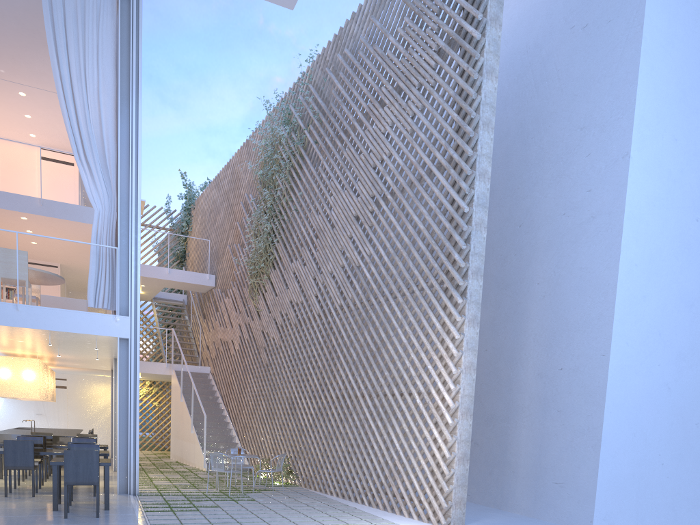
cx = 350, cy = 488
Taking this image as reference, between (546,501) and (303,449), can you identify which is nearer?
(546,501)

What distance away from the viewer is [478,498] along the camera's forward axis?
16.6ft

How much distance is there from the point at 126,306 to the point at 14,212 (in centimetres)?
233

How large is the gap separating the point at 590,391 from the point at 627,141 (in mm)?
1599

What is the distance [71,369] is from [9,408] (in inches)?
67.2

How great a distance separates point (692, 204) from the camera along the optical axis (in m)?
3.89

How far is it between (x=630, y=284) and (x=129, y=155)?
377cm

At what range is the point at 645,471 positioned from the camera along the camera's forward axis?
4034 mm

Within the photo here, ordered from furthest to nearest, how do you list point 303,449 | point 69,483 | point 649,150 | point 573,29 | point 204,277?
point 204,277 → point 303,449 → point 573,29 → point 649,150 → point 69,483

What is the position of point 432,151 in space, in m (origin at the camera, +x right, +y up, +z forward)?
(0.56, 2.29, 3.83)

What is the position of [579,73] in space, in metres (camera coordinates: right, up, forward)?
(1.63, 2.96, 4.00)

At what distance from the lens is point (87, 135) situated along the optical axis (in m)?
4.20

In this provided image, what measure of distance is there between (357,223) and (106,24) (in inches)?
90.0

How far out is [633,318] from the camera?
12.5 feet

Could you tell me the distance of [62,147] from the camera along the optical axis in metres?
6.66

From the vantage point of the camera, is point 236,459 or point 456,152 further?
point 236,459

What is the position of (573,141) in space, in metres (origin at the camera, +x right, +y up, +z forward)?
(1.61, 2.51, 4.06)

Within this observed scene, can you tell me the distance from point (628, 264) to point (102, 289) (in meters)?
3.81

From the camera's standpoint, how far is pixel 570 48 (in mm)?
4081

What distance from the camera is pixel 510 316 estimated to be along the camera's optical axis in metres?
4.67

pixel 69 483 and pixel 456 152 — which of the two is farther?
pixel 456 152

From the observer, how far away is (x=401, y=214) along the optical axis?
414 cm

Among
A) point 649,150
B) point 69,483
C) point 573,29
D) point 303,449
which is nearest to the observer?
point 69,483
